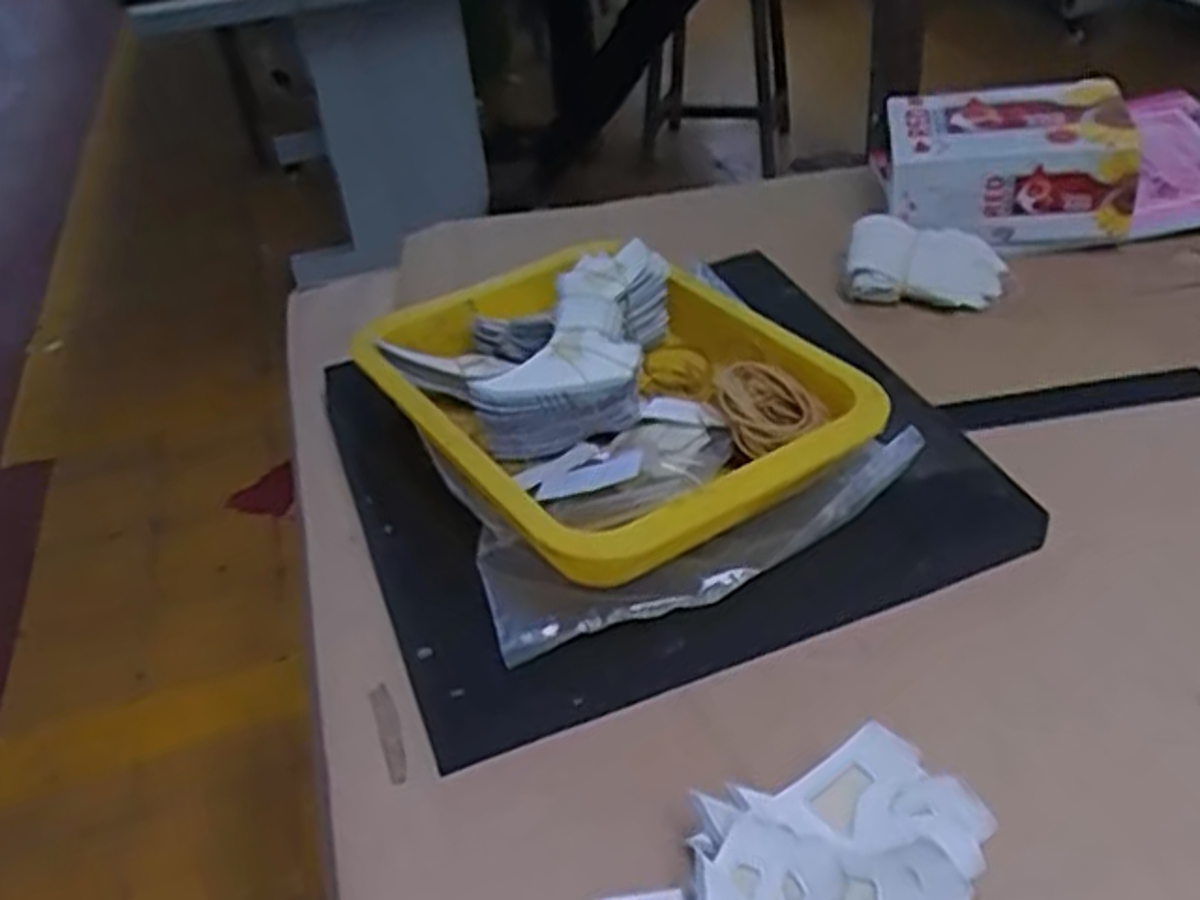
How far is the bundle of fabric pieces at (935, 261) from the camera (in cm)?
71.4
